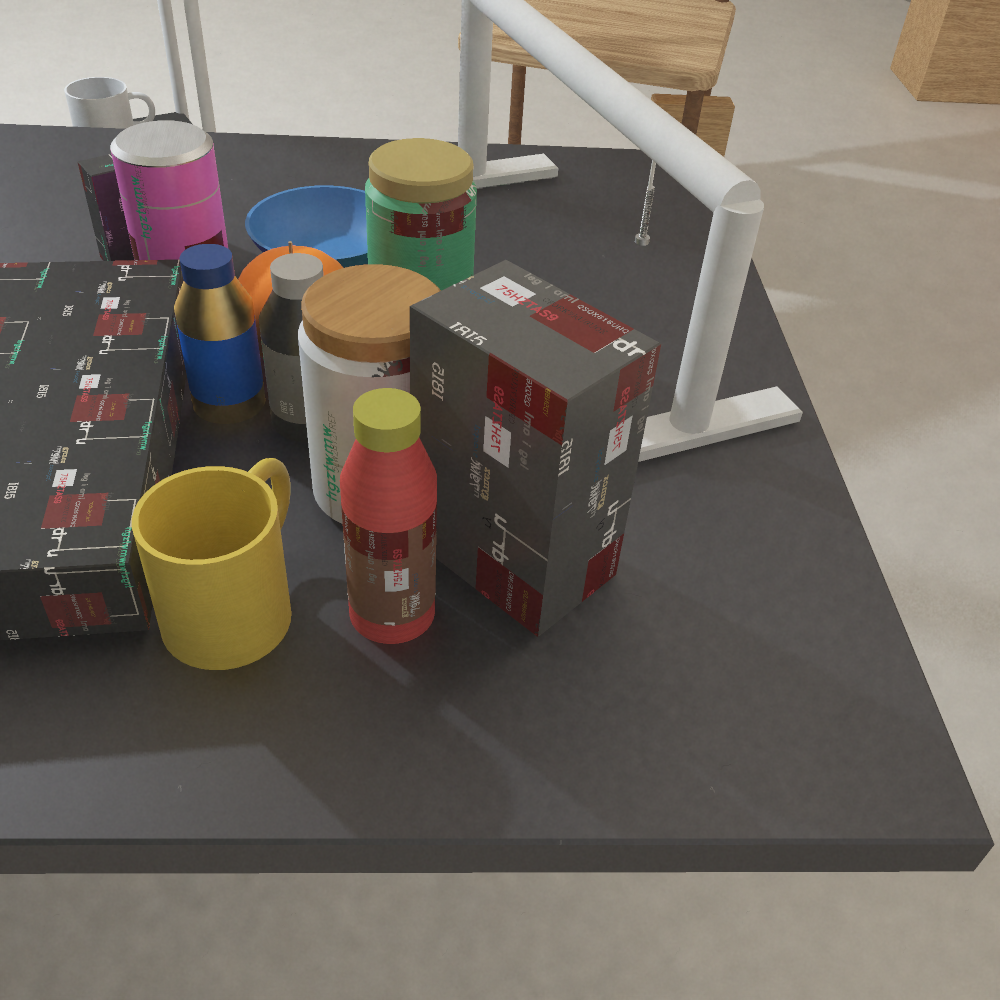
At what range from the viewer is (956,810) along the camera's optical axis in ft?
1.559

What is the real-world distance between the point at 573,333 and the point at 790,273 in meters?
1.760

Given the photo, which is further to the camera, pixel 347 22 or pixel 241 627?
pixel 347 22

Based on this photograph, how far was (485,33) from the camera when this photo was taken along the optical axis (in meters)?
0.820

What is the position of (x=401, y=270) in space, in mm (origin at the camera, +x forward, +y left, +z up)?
(544, 53, 123)

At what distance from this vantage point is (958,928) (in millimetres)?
1088

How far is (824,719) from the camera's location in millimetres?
509

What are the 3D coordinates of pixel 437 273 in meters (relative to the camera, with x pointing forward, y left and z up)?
(0.686, 0.042, 0.154)

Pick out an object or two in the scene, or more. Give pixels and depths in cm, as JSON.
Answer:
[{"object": "jar", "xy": [422, 209], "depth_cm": 65.4}, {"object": "bottle", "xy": [218, 337], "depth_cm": 60.7}]

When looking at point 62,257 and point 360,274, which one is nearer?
point 360,274

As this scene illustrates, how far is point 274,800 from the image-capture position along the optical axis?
1.508 feet

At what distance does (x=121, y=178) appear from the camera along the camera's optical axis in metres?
0.669

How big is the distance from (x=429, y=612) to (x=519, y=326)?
6.28 inches

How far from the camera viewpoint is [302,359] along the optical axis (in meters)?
0.527

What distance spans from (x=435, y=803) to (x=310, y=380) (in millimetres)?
222

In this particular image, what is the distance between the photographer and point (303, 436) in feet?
2.098

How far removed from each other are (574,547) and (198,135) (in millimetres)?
398

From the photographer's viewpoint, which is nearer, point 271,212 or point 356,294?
point 356,294
